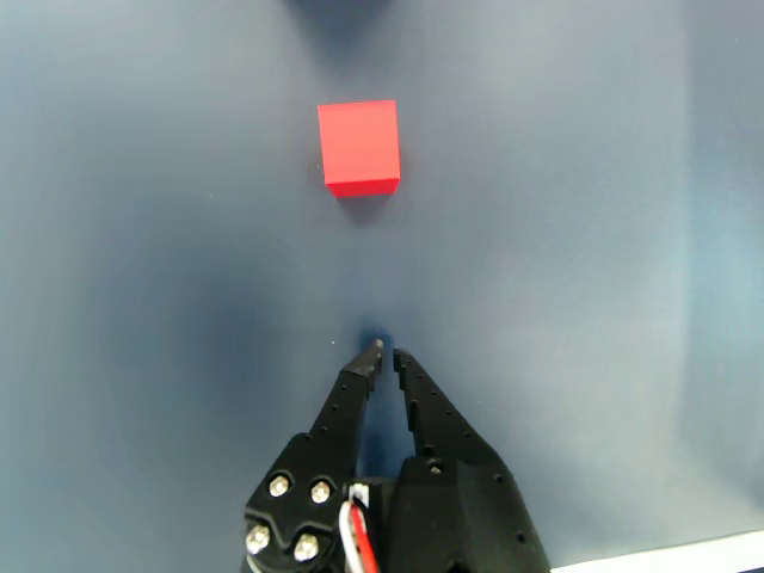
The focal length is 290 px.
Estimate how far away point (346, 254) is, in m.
0.155
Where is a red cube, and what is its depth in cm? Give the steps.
Location: (359, 146)
Endpoints: (321, 152), (399, 146)
Size in the image = sqrt((399 - 321)**2 + (152 - 146)**2) = 78 px
Real size ~ 3.0 cm
Distance = focal length * real size / size in the image = 290 * 3.0 / 78 = 11.2 cm
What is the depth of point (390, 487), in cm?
7.9
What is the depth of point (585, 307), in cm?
15.6
